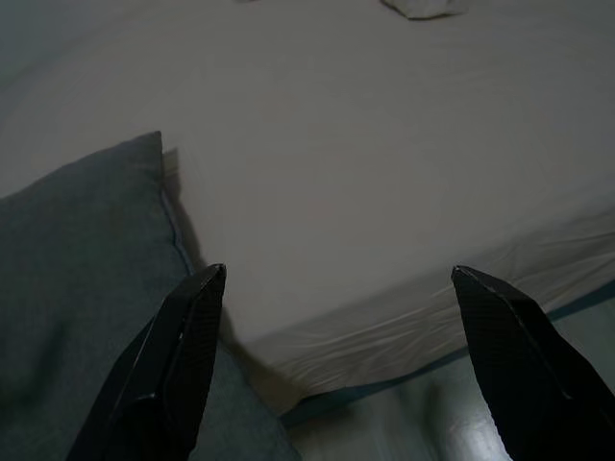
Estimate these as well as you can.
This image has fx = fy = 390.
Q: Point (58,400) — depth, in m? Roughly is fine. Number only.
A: 0.28
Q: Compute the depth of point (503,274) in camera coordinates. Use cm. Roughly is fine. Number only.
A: 38
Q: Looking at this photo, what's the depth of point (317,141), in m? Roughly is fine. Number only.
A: 0.47
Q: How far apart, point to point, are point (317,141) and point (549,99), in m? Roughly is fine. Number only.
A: 0.26
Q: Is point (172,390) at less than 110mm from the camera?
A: Yes
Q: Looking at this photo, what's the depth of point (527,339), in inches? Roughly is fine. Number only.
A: 3
